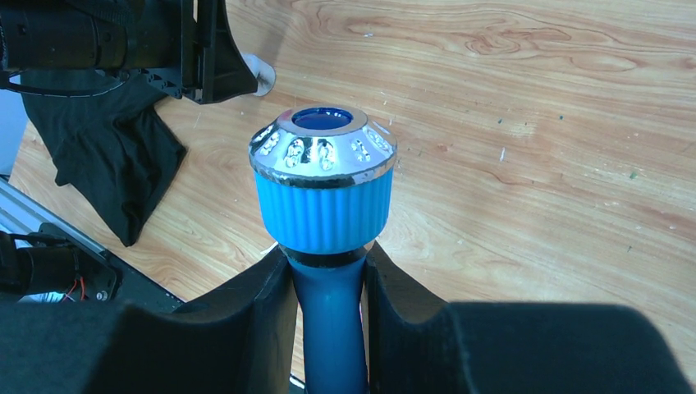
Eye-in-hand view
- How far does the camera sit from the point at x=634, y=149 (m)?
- 0.261 m.
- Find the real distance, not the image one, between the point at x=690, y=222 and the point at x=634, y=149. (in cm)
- 6.1 cm.
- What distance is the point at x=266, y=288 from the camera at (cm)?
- 8.8 cm.
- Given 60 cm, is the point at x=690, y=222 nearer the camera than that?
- Yes.
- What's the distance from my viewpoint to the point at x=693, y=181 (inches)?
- 9.7 in.
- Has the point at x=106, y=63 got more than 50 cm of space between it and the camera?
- No.
